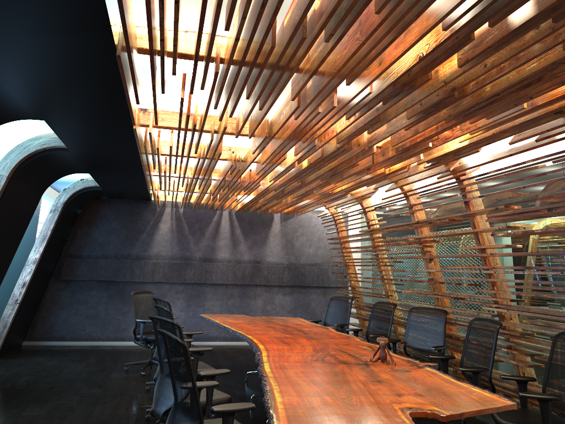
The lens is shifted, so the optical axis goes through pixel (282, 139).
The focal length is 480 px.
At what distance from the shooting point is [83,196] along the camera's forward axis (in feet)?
32.0

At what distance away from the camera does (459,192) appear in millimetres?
7957

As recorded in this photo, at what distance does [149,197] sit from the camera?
1045 centimetres

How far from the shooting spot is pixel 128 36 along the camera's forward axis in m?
2.77

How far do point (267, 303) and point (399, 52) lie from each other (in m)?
9.30

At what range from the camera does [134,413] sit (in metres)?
5.56

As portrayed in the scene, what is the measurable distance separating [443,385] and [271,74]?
110 inches

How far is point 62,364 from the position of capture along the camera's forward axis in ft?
26.5

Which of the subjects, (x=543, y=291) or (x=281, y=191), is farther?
(x=281, y=191)

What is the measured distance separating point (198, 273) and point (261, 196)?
3175mm

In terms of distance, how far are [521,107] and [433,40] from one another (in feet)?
4.56

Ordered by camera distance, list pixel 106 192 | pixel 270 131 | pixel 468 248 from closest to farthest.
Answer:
pixel 270 131 < pixel 468 248 < pixel 106 192

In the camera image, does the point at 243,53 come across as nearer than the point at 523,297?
Yes

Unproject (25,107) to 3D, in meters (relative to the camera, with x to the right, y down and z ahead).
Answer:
(-2.38, -0.30, 4.49)

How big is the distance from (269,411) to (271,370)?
1.27 meters

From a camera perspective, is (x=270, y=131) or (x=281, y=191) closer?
(x=270, y=131)

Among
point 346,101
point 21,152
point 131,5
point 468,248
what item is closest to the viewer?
point 131,5

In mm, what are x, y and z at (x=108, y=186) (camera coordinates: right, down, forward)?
(-3201, 866, 8927)

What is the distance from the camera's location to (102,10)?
2.75 metres

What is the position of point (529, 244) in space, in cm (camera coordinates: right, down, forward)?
(322, 137, 631)

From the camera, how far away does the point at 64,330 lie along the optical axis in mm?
10023

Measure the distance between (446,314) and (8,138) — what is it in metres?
7.12

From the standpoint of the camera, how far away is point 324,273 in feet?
37.8
